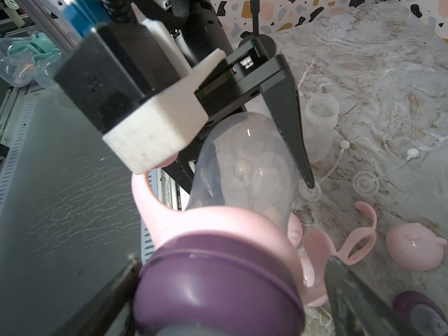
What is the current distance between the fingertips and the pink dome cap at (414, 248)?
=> 36 cm
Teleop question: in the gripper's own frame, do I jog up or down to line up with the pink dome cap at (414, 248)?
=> down
